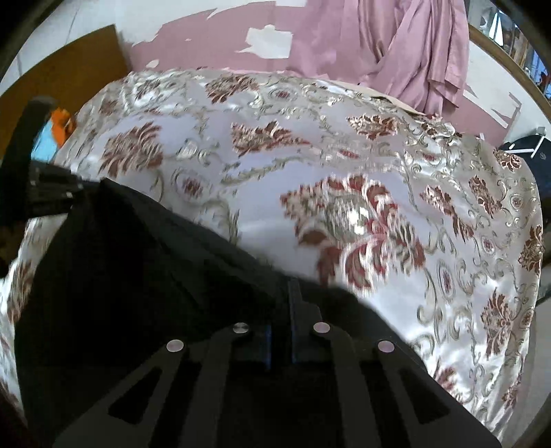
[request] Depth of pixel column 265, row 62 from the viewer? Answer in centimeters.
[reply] 69.5 cm
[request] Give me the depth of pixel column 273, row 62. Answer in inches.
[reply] 27.0 in
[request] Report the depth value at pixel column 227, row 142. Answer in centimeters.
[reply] 40.6 cm
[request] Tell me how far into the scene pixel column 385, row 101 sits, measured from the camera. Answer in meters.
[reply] 0.550 m
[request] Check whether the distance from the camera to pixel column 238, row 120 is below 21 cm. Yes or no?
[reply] no
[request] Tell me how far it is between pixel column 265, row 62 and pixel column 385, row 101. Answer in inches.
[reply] 20.8 in
